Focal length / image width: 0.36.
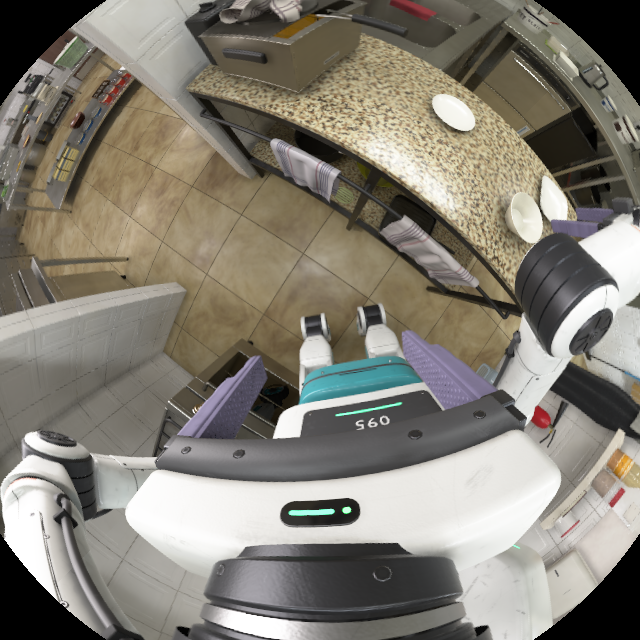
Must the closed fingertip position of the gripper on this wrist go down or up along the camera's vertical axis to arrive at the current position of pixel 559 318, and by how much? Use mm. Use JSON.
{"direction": "up", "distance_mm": 34}

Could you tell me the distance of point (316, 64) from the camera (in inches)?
12.41

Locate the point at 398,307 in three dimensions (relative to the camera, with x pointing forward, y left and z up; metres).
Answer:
(1.424, -0.502, 0.080)

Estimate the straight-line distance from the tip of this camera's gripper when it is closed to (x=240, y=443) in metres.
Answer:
0.139

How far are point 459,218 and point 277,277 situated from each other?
3.716ft

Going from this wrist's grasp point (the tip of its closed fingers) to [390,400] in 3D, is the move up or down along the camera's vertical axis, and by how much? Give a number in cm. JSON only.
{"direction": "down", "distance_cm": 9.2}

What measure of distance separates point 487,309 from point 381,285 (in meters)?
0.862

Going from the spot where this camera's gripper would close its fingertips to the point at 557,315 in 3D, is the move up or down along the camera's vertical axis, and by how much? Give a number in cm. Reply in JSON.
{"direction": "up", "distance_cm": 3.6}

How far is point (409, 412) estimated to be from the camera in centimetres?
29.2

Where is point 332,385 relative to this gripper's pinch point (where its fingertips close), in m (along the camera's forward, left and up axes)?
(0.241, -0.013, -0.097)

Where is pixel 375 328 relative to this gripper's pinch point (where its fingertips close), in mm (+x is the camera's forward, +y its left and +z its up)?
(698, -209, -1)

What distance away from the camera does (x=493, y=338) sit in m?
1.442

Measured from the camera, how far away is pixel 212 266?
1.408 metres

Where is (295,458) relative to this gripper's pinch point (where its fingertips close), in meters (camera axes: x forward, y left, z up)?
(-0.143, 0.019, -0.010)

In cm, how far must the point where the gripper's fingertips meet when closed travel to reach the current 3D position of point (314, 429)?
15.6

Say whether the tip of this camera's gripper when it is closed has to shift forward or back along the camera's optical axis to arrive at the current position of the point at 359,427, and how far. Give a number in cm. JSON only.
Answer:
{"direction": "forward", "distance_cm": 8.2}

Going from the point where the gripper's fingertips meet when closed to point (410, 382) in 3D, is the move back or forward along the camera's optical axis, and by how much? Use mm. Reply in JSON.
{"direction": "forward", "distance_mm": 226}

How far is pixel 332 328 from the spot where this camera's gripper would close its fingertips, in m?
1.265

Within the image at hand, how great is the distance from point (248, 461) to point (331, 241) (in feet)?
4.581

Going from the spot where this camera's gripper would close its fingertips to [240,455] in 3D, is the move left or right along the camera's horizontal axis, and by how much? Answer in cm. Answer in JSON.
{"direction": "left", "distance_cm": 3.8}
